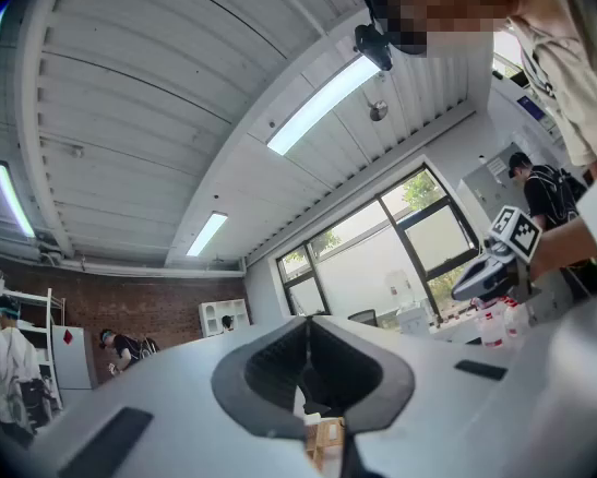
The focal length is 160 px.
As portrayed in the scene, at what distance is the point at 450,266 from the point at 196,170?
11.426ft

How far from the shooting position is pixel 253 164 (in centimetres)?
176.6

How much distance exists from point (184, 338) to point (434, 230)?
4762 mm

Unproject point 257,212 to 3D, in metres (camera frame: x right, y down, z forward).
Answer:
(-0.678, -0.434, 2.622)

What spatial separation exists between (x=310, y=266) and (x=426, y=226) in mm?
2241

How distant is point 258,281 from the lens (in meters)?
3.884

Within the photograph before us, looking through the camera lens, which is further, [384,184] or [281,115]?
[384,184]

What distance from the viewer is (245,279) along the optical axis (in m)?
4.215

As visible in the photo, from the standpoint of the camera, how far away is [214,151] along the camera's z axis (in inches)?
57.79

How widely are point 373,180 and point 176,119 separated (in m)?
2.616

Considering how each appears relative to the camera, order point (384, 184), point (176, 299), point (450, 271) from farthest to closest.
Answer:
point (176, 299) → point (384, 184) → point (450, 271)

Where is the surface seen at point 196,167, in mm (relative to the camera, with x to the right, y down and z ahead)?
(-1111, -768, 1549)

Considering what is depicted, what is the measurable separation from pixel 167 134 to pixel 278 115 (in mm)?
1057

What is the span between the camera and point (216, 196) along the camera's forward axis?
2.040m

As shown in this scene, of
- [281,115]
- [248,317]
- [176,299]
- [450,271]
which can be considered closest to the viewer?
[281,115]

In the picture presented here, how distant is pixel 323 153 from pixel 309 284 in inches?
97.94

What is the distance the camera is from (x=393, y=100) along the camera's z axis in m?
1.373

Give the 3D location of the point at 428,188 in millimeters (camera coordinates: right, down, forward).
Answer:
(2040, -790, 2099)

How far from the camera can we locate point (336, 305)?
2.906m

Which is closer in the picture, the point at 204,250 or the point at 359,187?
the point at 359,187

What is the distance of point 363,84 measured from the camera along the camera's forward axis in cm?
117.5

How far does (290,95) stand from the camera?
46.47 inches

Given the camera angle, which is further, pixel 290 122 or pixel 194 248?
pixel 194 248
